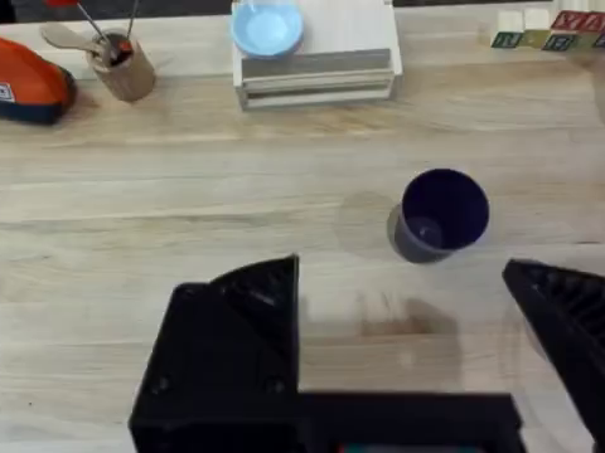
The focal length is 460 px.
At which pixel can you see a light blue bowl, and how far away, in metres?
[267, 25], 0.505 metres

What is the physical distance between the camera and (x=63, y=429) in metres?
0.452

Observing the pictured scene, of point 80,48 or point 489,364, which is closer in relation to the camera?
point 489,364

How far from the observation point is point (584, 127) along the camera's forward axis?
1.748 ft

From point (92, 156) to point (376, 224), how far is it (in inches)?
13.33

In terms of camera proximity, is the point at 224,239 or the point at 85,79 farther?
the point at 85,79

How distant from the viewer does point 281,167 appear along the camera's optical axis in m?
0.528

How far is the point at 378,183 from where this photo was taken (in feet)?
1.705

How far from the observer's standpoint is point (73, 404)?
0.459 meters

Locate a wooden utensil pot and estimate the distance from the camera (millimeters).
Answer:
[126, 69], 510 millimeters

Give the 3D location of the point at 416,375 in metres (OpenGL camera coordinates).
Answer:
(0.114, -0.150, -0.459)

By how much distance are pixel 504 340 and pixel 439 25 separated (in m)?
0.386

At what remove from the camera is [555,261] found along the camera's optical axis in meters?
0.488

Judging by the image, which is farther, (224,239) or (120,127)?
(120,127)

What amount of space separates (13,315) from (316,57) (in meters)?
0.431

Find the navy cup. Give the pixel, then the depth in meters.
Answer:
(443,217), 0.482 meters

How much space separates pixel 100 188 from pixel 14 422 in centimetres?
25.7

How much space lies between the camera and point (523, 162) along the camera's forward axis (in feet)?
1.714

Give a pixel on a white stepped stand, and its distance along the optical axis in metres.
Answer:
[316, 63], 0.519 metres

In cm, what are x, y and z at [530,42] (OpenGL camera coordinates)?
(27.5, 22.3, -55.8)

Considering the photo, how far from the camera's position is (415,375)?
0.459 meters
